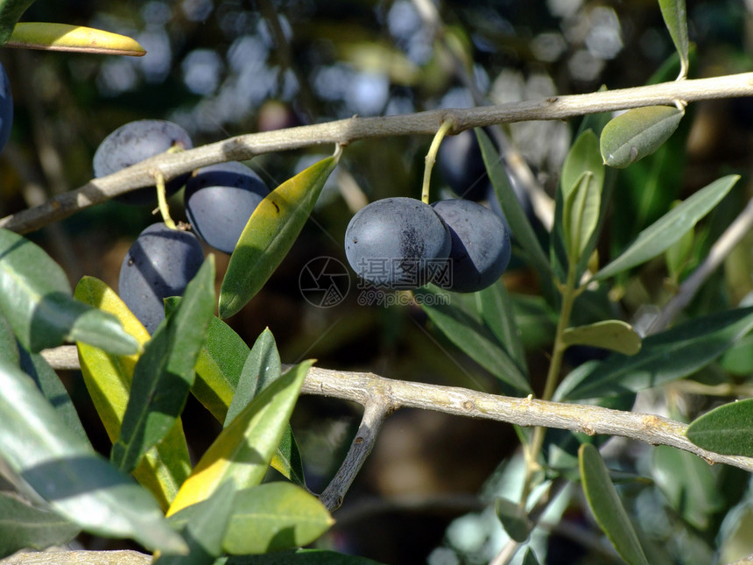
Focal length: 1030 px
Question: Give me the depth of the ripe dark olive at (158,271). (in centimetres) Number only.
Answer: 20.3

Question: Edge to edge, how wide is the ripe dark olive at (158,271) (centimetres)? Number only.
Answer: 1.3

Question: Give an estimate of the distance between the ripe dark olive at (158,271) and the yellow-tinged leaf at (116,394). (in centimetres) Number only.
Answer: 3.0

Question: need width of the fruit stalk at (433,158)
(in centimetres) Number only.
Answer: 0.2

